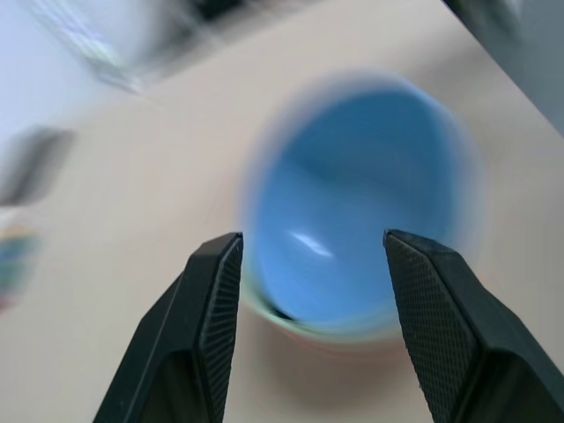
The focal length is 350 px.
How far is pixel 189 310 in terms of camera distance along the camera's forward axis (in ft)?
0.210

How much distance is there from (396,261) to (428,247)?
1.5cm

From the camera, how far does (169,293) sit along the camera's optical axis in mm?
71

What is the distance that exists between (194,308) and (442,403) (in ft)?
0.169

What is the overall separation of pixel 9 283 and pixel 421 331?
54.2 centimetres

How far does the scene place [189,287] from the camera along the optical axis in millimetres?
69

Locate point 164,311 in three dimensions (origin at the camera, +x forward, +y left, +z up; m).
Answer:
(0.066, 0.022, -0.019)

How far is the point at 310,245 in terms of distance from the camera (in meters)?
0.231

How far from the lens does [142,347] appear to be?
61 millimetres

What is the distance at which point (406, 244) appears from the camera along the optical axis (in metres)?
0.088

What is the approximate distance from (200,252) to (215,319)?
2.0cm

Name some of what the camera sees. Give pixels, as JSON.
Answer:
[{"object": "blue bowl", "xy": [352, 239]}]

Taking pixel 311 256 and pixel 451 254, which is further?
pixel 311 256

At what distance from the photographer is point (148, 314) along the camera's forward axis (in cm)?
6.8

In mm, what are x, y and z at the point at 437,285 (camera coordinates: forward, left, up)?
(68, -31, -14)

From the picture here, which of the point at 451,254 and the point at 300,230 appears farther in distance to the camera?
the point at 300,230

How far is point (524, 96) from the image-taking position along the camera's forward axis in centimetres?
28.4
